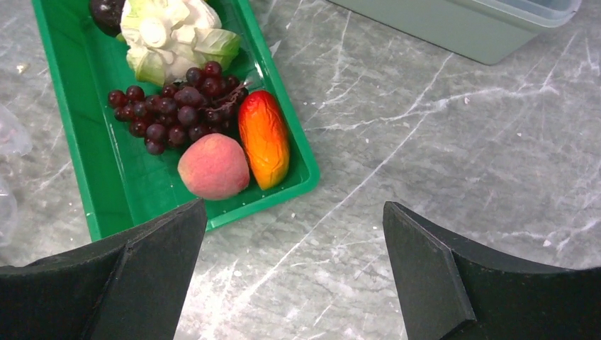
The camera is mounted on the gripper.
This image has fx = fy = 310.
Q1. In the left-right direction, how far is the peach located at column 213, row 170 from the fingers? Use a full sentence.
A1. Relative to the jaws, the side-to-side position of the peach located at column 213, row 170 is 90 millimetres left.

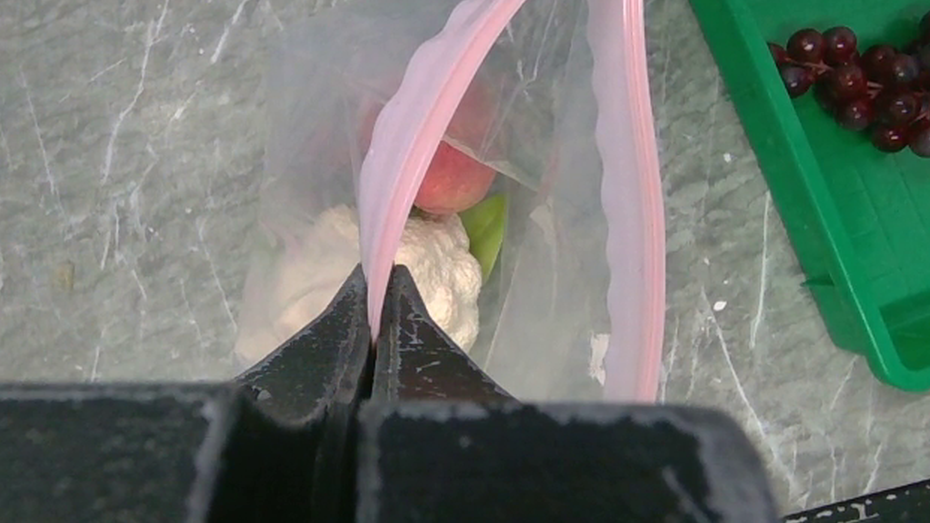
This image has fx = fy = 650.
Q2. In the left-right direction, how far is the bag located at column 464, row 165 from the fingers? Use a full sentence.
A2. Relative to the jaws, the side-to-side position of the bag located at column 464, row 165 is 31 millimetres right.

